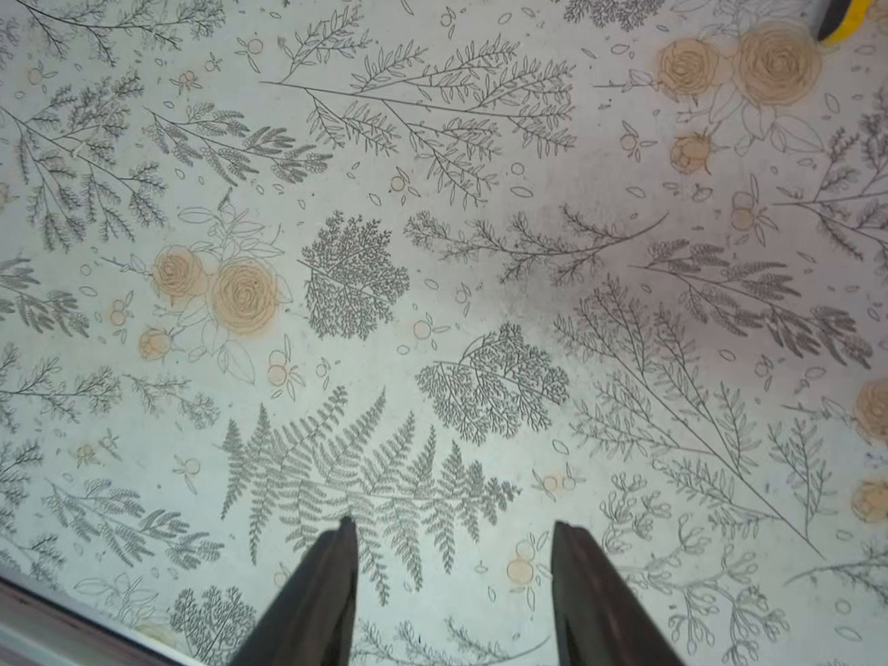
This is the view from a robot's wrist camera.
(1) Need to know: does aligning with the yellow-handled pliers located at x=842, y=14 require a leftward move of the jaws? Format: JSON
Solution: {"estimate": false}
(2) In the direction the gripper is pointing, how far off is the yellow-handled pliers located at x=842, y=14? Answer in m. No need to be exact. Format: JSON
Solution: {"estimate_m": 0.19}
